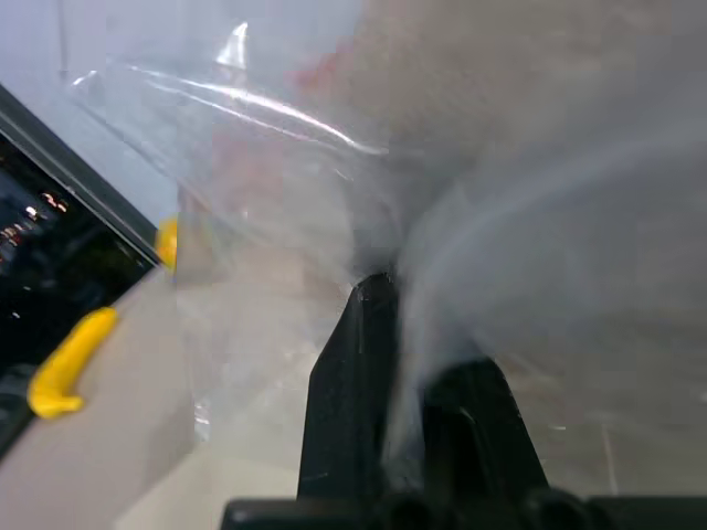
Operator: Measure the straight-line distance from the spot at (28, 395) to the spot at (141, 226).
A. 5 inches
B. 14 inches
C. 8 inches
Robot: B
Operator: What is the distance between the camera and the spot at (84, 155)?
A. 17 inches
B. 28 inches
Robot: B
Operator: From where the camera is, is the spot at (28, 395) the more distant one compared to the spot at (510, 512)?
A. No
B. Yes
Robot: B
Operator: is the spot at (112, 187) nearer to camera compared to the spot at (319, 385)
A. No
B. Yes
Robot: A
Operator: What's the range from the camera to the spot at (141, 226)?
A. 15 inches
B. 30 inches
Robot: B
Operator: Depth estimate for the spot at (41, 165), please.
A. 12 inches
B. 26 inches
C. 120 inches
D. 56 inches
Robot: B
